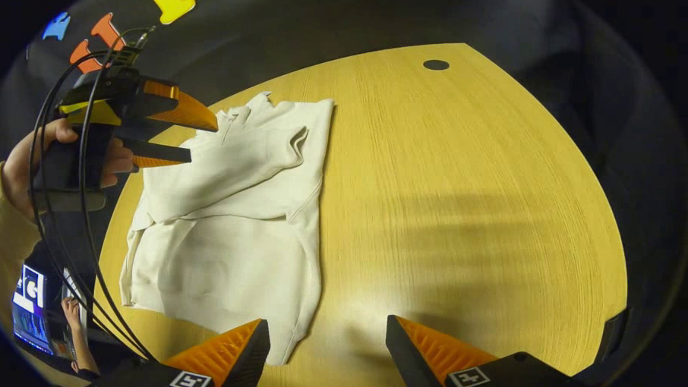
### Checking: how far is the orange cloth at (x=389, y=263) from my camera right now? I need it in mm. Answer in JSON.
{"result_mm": null}

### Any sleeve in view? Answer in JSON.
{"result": true}

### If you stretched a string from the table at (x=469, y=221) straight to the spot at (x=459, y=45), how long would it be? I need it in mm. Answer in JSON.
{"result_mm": 540}

